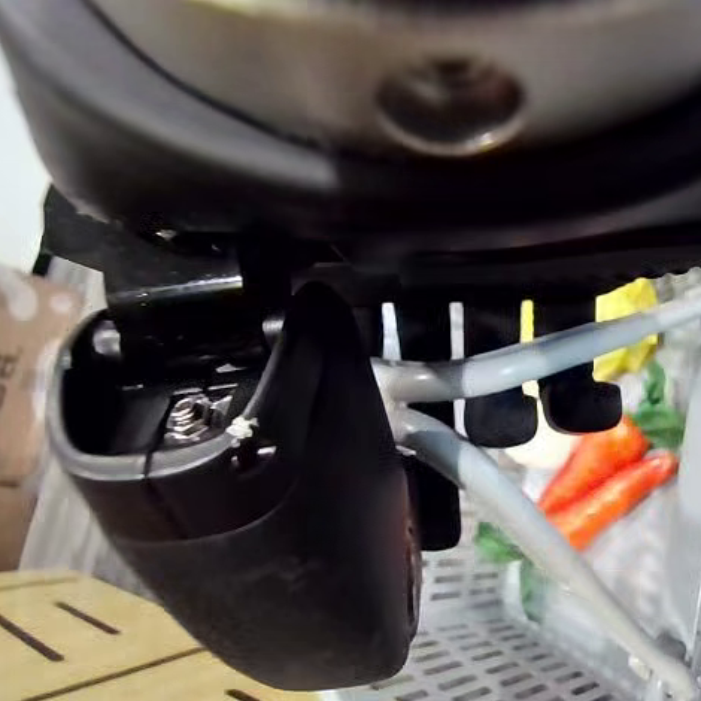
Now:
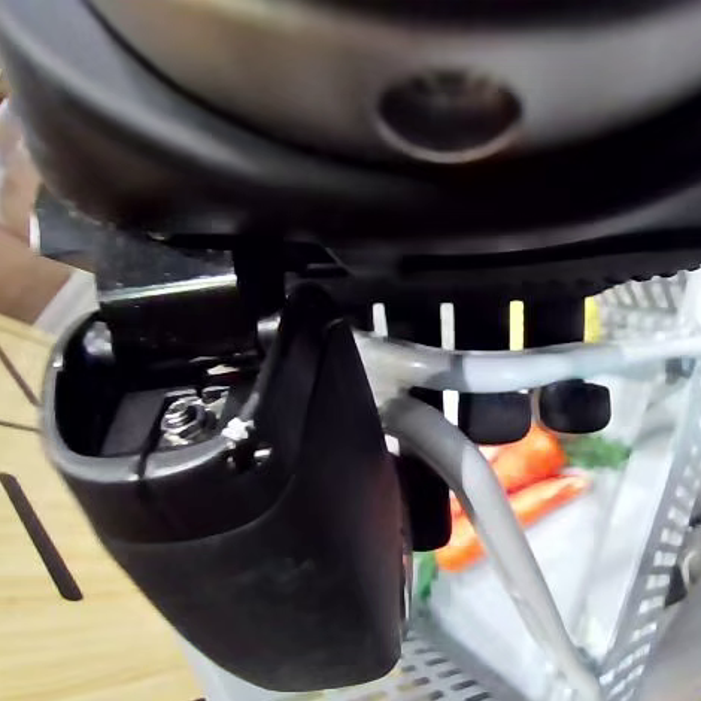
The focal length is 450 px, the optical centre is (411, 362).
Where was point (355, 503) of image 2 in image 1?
on the gripper
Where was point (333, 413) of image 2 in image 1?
on the gripper
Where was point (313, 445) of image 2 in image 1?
on the gripper
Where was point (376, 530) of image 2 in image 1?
on the gripper
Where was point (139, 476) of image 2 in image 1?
on the gripper
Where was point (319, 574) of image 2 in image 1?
on the gripper
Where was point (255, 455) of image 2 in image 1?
on the gripper
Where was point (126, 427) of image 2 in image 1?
on the gripper
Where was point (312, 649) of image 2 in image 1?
on the gripper
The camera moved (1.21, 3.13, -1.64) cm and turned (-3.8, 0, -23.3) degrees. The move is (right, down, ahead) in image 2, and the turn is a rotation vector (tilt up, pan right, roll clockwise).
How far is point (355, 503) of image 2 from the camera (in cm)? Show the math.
Same point in image 1: it moves with the camera, so can't triangulate
Depth ~ 6.6 cm
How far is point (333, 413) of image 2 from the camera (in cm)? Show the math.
Same point in image 1: it moves with the camera, so can't triangulate
Depth ~ 6.2 cm
